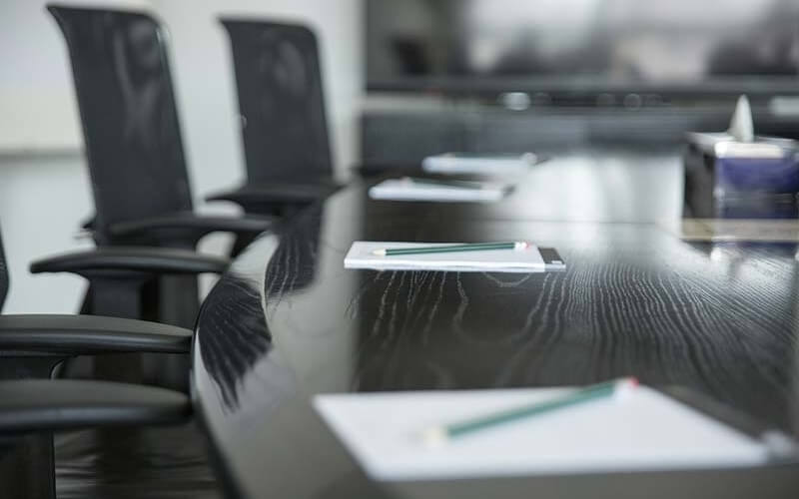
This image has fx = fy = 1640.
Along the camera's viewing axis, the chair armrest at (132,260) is 2.07 meters out.
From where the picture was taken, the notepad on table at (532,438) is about 1.22 meters away.
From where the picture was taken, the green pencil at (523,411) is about 1.23 meters away.
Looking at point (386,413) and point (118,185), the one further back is point (118,185).
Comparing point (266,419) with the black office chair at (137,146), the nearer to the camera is point (266,419).
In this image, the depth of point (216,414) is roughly 1.27 meters.
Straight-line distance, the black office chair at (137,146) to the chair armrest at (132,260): 0.53 meters.
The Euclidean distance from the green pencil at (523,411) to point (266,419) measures 0.20 meters.
